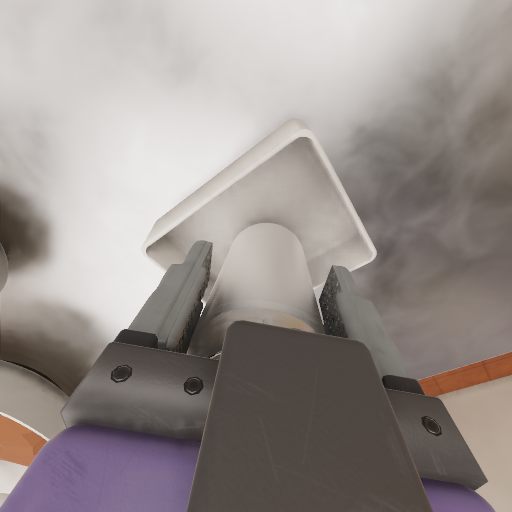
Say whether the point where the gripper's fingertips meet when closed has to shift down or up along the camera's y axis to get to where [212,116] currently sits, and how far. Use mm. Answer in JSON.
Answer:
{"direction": "up", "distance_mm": 128}

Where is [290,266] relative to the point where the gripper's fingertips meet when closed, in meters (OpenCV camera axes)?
(0.013, -0.004, -0.003)

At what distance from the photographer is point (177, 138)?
226mm

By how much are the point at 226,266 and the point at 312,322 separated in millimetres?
73

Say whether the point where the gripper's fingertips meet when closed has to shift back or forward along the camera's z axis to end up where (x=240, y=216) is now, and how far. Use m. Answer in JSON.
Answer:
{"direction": "forward", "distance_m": 0.079}

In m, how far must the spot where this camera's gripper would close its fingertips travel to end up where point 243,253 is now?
0.02

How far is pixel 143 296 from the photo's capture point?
0.32 m

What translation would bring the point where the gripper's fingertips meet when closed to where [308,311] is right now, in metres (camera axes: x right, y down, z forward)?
(0.017, 0.016, -0.037)

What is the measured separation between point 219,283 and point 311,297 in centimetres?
5.2

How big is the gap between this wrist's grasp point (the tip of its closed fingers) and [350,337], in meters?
0.07

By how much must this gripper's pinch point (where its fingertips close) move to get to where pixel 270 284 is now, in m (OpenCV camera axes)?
(0.000, 0.004, -0.031)

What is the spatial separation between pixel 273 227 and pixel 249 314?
12.2cm

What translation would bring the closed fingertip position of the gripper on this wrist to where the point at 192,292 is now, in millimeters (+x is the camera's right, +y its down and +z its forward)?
(-35, 5, -49)

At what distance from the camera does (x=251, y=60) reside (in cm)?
19.5

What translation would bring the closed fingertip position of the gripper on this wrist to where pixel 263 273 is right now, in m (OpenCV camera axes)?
(-0.004, -0.001, -0.021)

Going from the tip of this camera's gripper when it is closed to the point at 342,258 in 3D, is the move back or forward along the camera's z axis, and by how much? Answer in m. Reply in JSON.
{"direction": "forward", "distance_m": 0.084}

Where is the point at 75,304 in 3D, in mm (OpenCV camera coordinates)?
(-235, 63, 332)

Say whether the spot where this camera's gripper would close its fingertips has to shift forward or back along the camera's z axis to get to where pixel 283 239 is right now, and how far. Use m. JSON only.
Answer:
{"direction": "forward", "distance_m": 0.038}

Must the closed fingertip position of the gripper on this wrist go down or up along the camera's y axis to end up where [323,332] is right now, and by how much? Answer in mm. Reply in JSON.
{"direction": "down", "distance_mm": 26}

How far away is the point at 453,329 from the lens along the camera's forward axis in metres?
0.31
